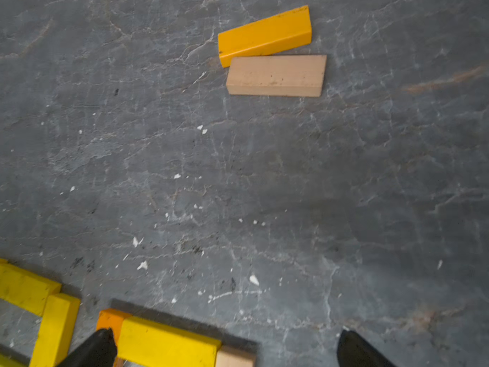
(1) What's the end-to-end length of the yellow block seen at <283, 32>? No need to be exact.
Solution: 9 centimeters.
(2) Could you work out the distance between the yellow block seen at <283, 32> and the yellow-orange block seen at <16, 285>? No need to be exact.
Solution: 37 centimeters.
